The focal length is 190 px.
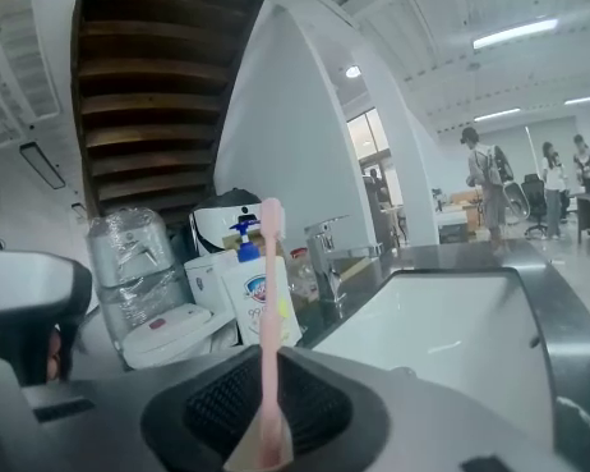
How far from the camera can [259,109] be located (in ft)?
4.406

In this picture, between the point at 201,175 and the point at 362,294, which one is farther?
the point at 201,175

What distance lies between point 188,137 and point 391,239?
211.8 centimetres

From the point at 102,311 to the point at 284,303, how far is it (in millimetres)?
1220

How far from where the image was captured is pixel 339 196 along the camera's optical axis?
3.612 feet

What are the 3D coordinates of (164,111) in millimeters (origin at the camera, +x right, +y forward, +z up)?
(-1006, 1212, 1014)

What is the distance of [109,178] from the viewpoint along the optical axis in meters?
1.260

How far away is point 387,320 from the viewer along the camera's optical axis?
1.053 feet

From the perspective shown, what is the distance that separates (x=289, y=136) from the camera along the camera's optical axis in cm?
123.0

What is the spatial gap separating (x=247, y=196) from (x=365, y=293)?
3.707 ft

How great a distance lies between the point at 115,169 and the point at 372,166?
6.375 meters

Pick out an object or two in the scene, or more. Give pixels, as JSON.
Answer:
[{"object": "pink toothbrush", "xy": [271, 311]}]

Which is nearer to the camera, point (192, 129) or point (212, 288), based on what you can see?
point (212, 288)

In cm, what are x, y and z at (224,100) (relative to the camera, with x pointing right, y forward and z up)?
(-58.3, 143.8, 118.2)

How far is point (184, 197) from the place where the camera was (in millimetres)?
1961

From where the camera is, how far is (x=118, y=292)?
792 mm

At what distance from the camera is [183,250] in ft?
5.423

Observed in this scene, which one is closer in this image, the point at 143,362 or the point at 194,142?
the point at 143,362
